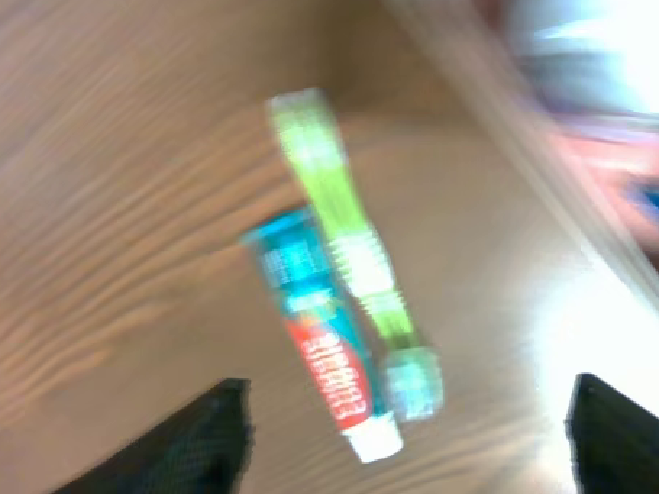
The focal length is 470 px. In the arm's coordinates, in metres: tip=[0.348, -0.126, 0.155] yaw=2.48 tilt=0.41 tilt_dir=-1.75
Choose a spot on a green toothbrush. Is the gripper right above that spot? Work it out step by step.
Green toothbrush: pixel (300, 112)
Spot straight below the gripper: (457, 268)
Error right in the image ~ -0.090 m
Error up in the image ~ 0.086 m
Image right, in the arm's axes = (cos(yaw), sin(yaw)) = (cos(2.48), sin(2.48)) = (-0.789, 0.614)
Image up, in the arm's axes = (-sin(yaw), cos(yaw)) = (-0.614, -0.789)
Move = error right * image right + error up * image up = -0.090 * (-0.789, 0.614) + 0.086 * (-0.614, -0.789) = (0.018, -0.123) m
Target = tip + move = (0.348, -0.126) + (0.018, -0.123) = (0.366, -0.249) m
Distance to move = sqrt(0.018**2 + (-0.123)**2) = 0.124 m
Lined up (within 0.02 m)? 0.124 >= 0.02, so no
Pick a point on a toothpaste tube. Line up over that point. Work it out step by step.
Toothpaste tube: pixel (284, 239)
Spot straight below the gripper: (457, 268)
Error right in the image ~ -0.097 m
Error up in the image ~ 0.014 m
Image right, in the arm's axes = (cos(yaw), sin(yaw)) = (cos(2.48), sin(2.48)) = (-0.789, 0.614)
Image up, in the arm's axes = (-sin(yaw), cos(yaw)) = (-0.614, -0.789)
Move = error right * image right + error up * image up = -0.097 * (-0.789, 0.614) + 0.014 * (-0.614, -0.789) = (0.068, -0.071) m
Target = tip + move = (0.348, -0.126) + (0.068, -0.071) = (0.416, -0.197) m
Distance to move = sqrt(0.068**2 + (-0.071)**2) = 0.098 m
Lined up before moving (within 0.02 m)? 0.098 >= 0.02, so no
